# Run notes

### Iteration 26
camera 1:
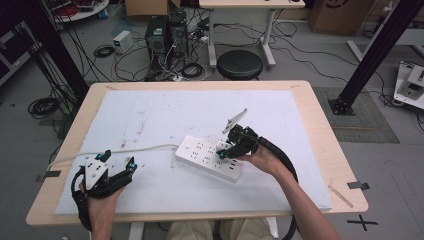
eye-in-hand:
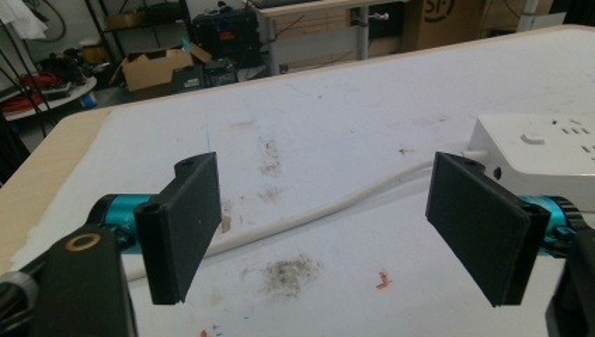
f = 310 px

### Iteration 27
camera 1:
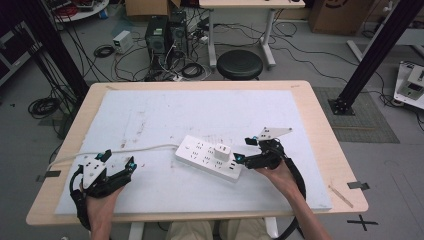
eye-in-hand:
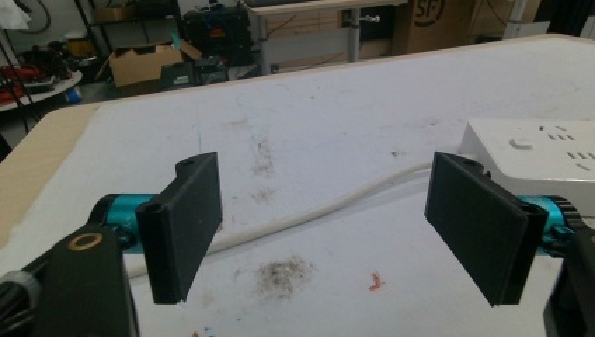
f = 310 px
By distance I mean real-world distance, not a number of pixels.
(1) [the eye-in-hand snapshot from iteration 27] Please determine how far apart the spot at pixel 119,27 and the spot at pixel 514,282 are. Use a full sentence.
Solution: The direct distance between the spot at pixel 119,27 and the spot at pixel 514,282 works out to 337 centimeters.
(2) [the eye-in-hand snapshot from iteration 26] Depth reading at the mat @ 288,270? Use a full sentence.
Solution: From where the picture was taken, the mat @ 288,270 is about 18 centimeters away.
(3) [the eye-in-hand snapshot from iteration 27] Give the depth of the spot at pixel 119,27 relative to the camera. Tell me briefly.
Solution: The depth of the spot at pixel 119,27 is 271 centimeters.
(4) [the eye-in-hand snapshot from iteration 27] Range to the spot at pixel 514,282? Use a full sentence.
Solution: The spot at pixel 514,282 has a depth from the camera of 7 centimeters.
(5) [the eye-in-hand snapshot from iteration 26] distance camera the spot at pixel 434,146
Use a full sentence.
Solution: The estimated depth of the spot at pixel 434,146 from the camera is 28 centimeters.
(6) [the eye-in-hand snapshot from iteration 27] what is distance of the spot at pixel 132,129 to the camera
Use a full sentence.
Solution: From where the picture was taken, the spot at pixel 132,129 is about 35 centimeters away.
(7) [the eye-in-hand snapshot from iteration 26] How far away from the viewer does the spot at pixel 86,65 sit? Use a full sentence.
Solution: Measured from the camera, the spot at pixel 86,65 is 259 centimeters away.
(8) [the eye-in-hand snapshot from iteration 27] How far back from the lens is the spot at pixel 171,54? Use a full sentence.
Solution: The spot at pixel 171,54 has a depth from the camera of 216 centimeters.
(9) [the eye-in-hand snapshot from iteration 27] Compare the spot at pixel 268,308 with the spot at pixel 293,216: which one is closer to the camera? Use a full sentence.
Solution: Depth-wise, of the spot at pixel 268,308 and the spot at pixel 293,216, the nearer is the spot at pixel 268,308.
